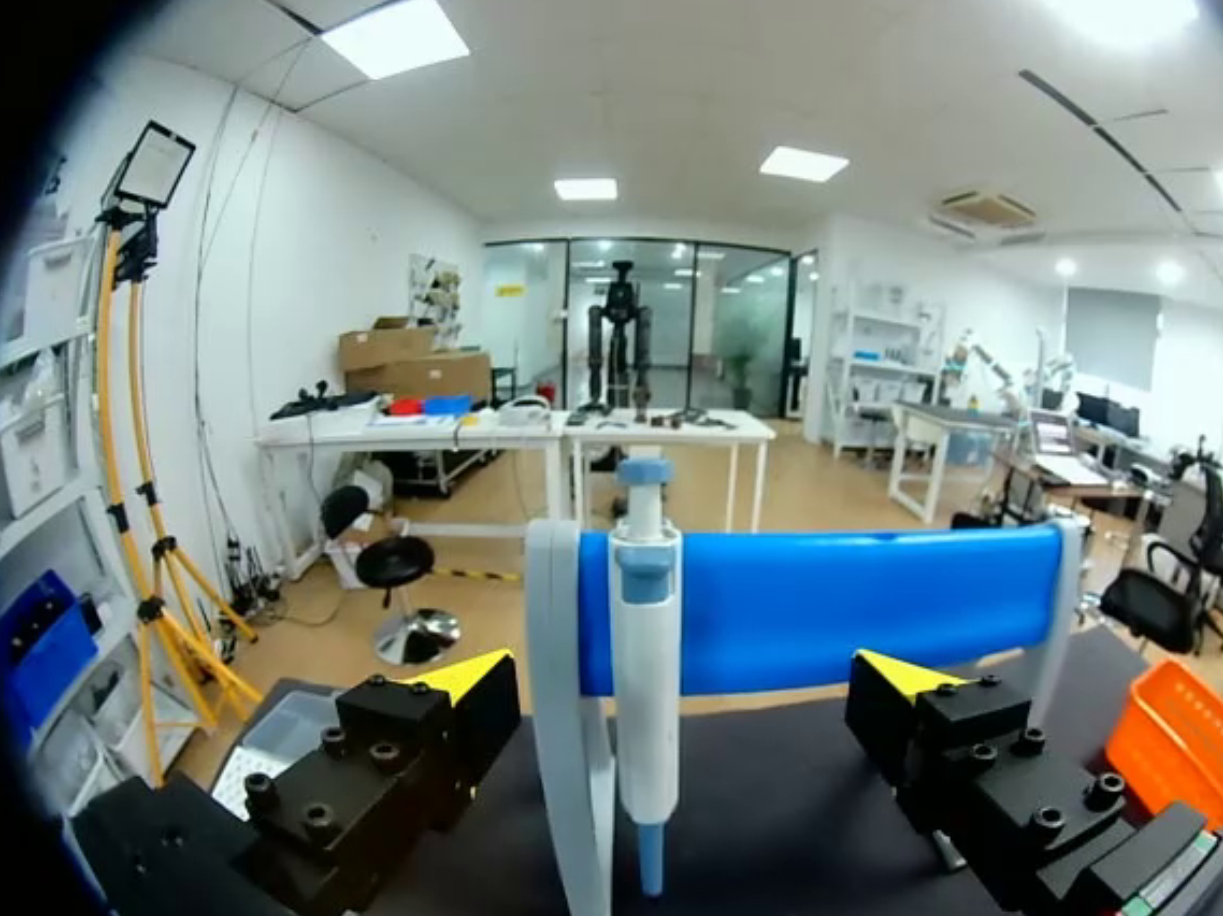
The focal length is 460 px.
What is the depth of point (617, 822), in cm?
28.9
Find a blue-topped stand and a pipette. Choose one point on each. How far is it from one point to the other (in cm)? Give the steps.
Blue-topped stand: pixel (830, 598), depth: about 18.2 cm
Pipette: pixel (643, 663), depth: about 14.4 cm
Offset across the image: about 7.6 cm
Depth offset = 18.2 - 14.4 = 3.8 cm
Total distance = sqrt(offset across the image^2 + depth offset^2) = sqrt(7.6^2 + 3.8^2) = 8.5 cm
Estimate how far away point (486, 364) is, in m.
3.23
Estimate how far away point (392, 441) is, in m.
1.50
